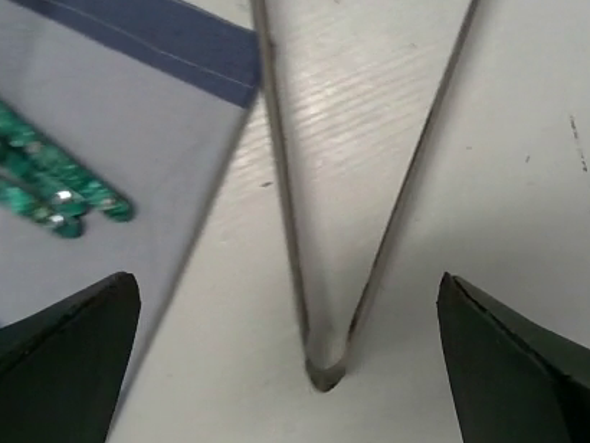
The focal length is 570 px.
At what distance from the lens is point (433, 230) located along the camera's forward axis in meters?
0.26

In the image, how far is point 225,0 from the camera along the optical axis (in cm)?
26.5

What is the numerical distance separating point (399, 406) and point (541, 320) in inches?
3.13

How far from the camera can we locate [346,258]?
0.27 m

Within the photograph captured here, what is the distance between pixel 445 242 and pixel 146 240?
146 millimetres

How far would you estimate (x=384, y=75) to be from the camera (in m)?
0.26

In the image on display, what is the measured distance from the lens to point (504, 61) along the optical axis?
250mm

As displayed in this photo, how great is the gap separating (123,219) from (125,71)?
0.236ft

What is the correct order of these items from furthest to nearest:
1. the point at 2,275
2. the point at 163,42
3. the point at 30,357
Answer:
the point at 2,275 > the point at 163,42 > the point at 30,357

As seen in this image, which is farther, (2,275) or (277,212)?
(2,275)

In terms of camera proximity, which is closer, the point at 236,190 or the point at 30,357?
the point at 30,357

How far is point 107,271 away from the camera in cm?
28.7

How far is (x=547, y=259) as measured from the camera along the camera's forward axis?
0.26m

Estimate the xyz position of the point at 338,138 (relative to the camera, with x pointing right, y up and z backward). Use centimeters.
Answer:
(2.1, 3.9, -26.4)

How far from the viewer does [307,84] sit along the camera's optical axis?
0.865ft

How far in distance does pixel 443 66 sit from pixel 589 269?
4.50 inches

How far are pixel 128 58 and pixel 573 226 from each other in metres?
0.22

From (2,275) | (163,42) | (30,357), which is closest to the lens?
(30,357)

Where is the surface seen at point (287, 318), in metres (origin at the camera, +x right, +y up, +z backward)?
(-0.004, -0.048, -0.277)

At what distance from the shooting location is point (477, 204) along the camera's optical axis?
0.847ft

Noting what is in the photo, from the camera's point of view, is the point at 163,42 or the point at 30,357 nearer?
the point at 30,357

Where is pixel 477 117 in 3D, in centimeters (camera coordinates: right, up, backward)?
(8.3, 4.8, -25.4)

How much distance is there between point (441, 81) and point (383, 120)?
3.1 centimetres
